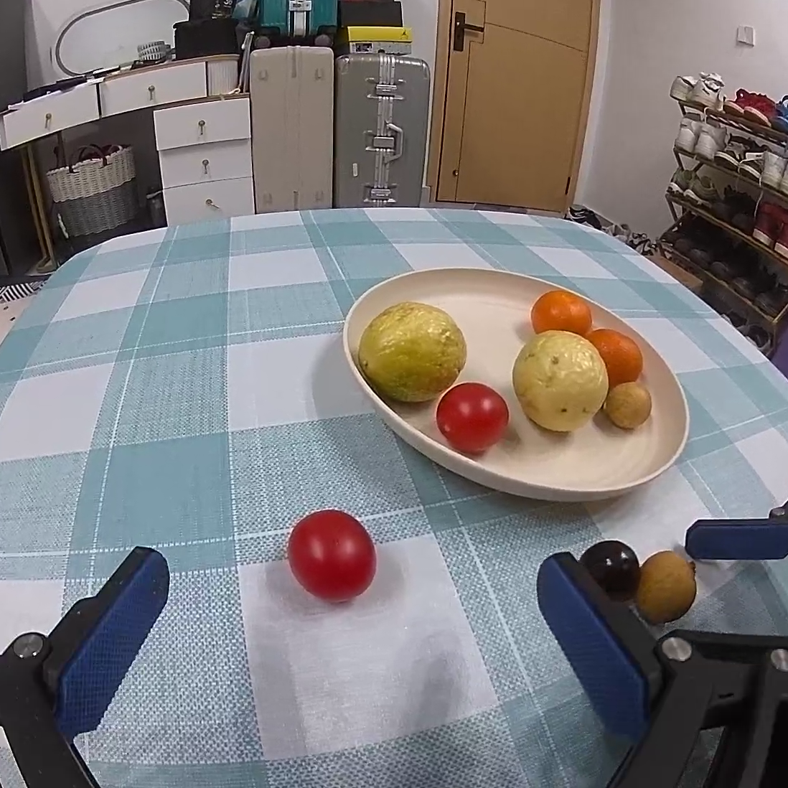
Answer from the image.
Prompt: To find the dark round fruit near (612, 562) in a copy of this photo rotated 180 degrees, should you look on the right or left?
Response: left

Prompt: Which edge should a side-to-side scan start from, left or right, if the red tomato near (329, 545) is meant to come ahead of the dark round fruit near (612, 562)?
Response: left

